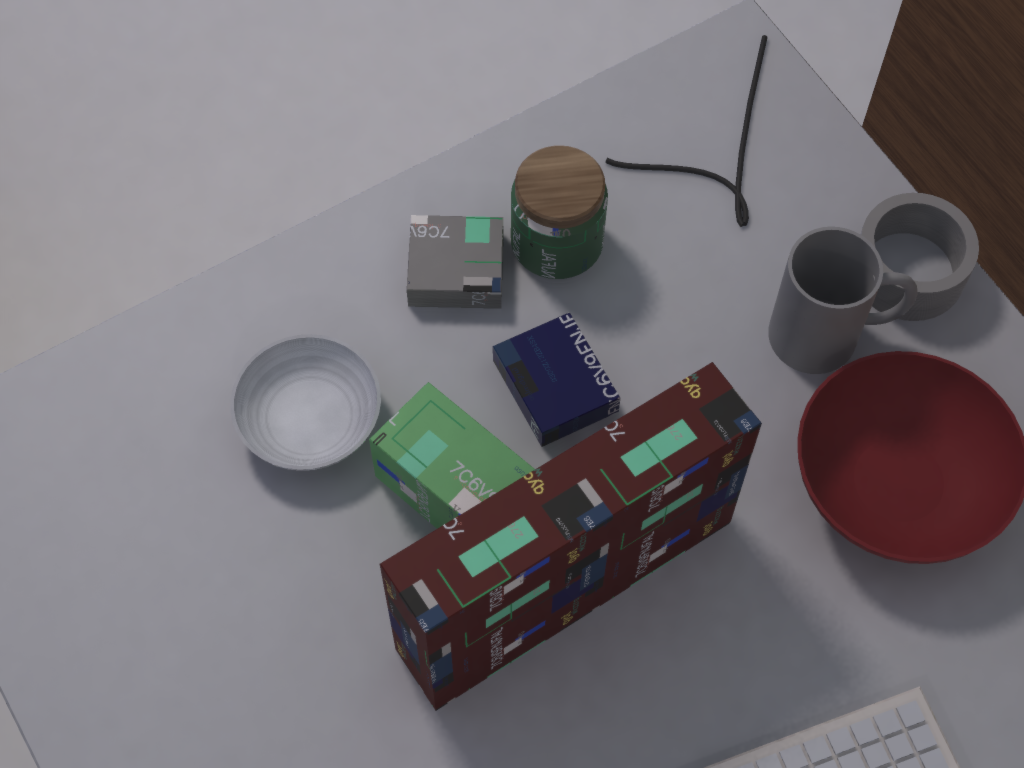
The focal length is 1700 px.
> The spot at (671,522) — depth?
124 cm.
> Is the box at (556,379) nearer than 60 cm to the camera or not?
No.
> Tell me how far into the scene the spot at (920,495) sits, measured from the camera.
135 cm.
> Guess how far the spot at (271,201) is from the lens.
244 cm.
> From the camera, how far is the spot at (963,443)?
136 cm.
> How far off is the spot at (432,513) from whoever took this picture?
132 cm.
> What's the depth to the spot at (1016,751)?
126 cm.
> What distance is the spot at (352,286) from the camera at?
144 cm.
